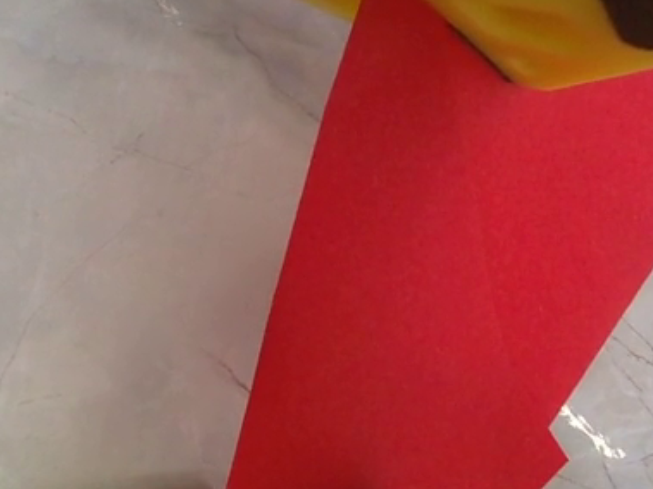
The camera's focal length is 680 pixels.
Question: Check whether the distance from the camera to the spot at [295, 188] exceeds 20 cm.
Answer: No.

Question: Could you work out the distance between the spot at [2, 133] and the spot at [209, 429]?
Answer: 5.8 cm.

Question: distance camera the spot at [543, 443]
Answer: 11.7 cm.

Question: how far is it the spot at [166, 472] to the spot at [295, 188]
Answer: 5.2 cm.

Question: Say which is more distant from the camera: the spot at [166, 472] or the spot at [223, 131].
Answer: The spot at [223, 131].

